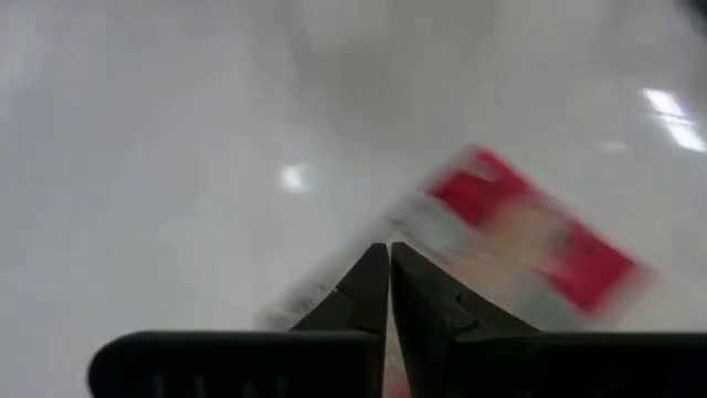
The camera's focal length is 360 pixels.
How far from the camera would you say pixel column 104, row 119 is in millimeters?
It's roughly 241 mm from the lens.
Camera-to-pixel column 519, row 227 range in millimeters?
Its depth is about 192 mm.
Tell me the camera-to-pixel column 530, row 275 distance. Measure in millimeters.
179 mm, roughly.
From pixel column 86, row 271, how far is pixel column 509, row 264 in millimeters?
Approximately 224 mm.
